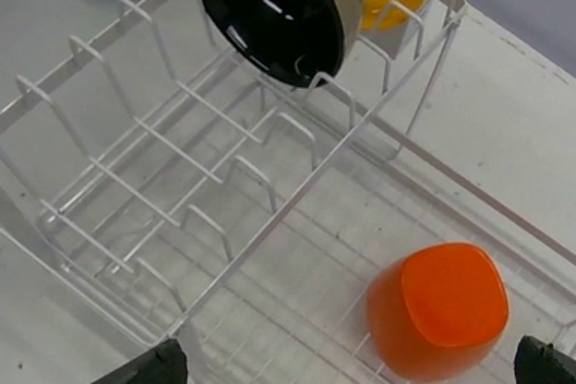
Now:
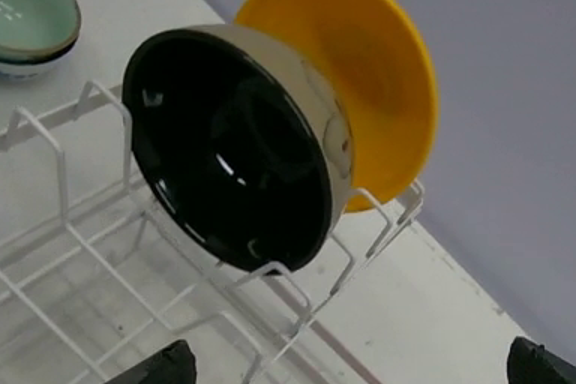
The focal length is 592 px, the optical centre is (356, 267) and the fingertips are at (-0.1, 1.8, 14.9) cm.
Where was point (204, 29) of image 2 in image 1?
out of view
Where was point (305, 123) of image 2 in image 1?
out of view
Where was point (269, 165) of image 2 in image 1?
out of view
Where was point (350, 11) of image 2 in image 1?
out of view
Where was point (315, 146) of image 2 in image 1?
out of view
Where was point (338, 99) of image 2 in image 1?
out of view
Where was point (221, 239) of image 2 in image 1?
[282, 65]
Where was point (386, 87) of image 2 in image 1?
out of view
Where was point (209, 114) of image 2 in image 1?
out of view
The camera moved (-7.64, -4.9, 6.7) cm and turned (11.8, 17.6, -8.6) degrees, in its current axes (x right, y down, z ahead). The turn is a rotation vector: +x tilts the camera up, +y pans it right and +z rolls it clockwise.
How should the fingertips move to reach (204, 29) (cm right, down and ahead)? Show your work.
In image 1: out of view, so can't triangulate
Depth by eye ≈ 22.1 cm
Right of the camera = (x − centre x) × depth ÷ focal length = (204 − 356) × 22.1 ÷ 592 = -5.7 cm
Down from the camera = (y − centre y) × depth ÷ focal length = (29 − 267) × 22.1 ÷ 592 = -8.9 cm
From the fingertips = (right, down, depth) − fingertips = (-5.7, -8.9, 22.1) − (-0.1, 1.8, 14.9) = (-5.6, -10.7, 7.2) cm
Between the fingers? no
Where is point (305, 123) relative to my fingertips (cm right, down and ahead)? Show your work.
In image 1: out of view, so can't triangulate
Depth by eye ≈ 21.6 cm
Right of the camera = (x − centre x) × depth ÷ focal length = (305 − 356) × 21.6 ÷ 592 = -1.9 cm
Down from the camera = (y − centre y) × depth ÷ focal length = (123 − 267) × 21.6 ÷ 592 = -5.3 cm
From the fingertips = (right, down, depth) − fingertips = (-1.9, -5.3, 21.6) − (-0.1, 1.8, 14.9) = (-1.8, -7.1, 6.7) cm
Between the fingers? no
